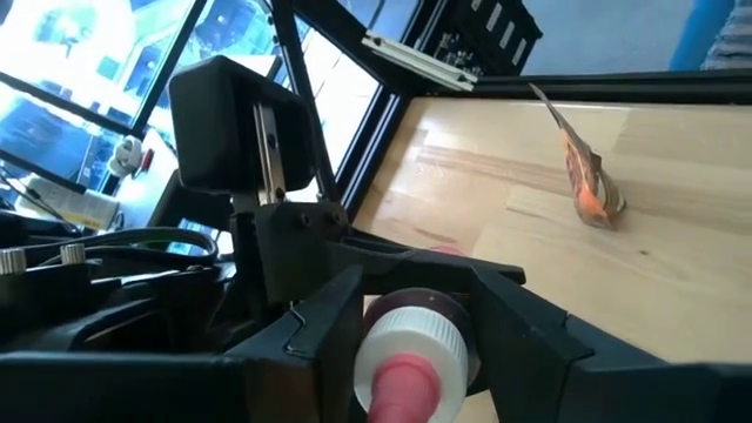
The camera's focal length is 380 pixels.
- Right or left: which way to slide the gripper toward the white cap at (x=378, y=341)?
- left
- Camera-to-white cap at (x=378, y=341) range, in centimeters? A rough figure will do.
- around 9cm
